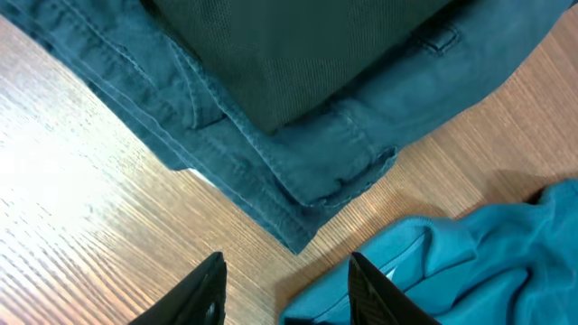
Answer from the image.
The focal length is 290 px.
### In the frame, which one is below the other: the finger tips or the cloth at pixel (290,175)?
The finger tips.

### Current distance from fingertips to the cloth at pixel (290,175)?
Roughly 40 millimetres.

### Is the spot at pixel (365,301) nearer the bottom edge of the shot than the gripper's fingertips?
Yes.

